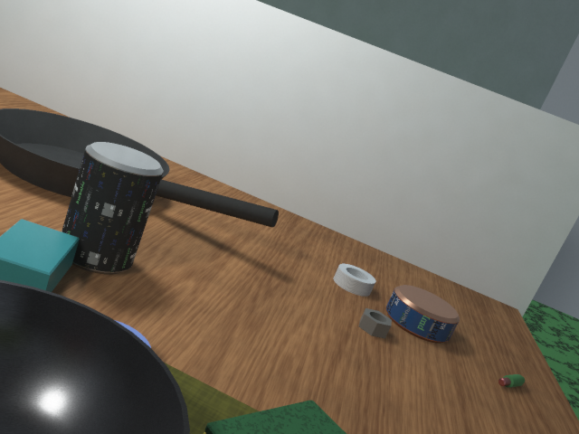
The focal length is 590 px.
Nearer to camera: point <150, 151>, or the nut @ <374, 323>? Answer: The nut @ <374, 323>
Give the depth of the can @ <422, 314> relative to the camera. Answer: 69.2 cm
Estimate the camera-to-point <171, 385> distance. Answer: 31.5 cm
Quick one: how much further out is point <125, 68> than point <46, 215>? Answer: 39.0 cm
